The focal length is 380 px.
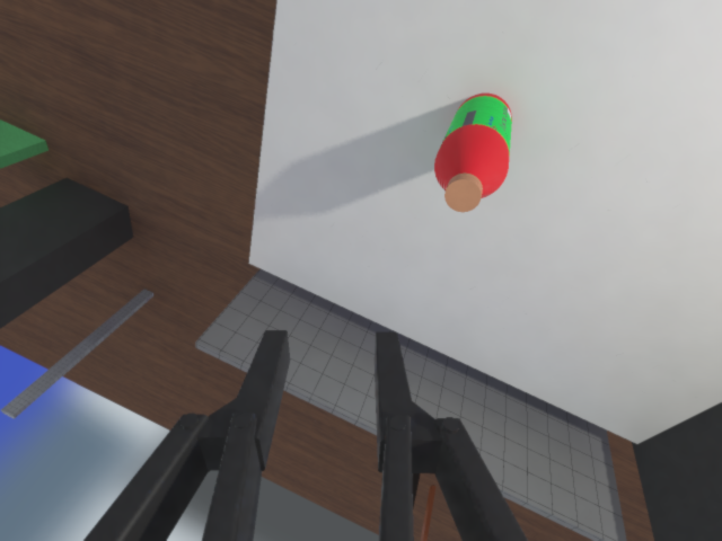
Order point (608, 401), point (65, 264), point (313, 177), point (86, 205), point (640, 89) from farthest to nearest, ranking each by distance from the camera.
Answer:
1. point (86, 205)
2. point (65, 264)
3. point (608, 401)
4. point (313, 177)
5. point (640, 89)

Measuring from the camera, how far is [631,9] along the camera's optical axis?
0.365m

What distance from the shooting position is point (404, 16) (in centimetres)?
42.8

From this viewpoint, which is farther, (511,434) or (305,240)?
(511,434)

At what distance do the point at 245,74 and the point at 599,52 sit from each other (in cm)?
137.2

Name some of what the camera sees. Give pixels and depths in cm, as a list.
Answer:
- bottle (475, 151): 33.2 cm

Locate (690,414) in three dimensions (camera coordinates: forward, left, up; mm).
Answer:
(634, -556, -242)

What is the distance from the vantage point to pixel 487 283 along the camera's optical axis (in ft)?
1.995

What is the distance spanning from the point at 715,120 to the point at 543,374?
18.04 inches

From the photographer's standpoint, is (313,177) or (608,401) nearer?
(313,177)

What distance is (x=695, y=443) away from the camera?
0.611 metres

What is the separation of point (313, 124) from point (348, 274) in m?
0.270

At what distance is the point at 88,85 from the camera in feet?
5.642

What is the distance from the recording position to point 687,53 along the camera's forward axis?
37.1 centimetres

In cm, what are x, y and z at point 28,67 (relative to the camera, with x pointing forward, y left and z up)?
(176.9, 156.1, 95.7)

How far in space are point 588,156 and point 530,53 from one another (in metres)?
0.139

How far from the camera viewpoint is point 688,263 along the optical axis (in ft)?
1.605

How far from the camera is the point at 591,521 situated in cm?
68.1
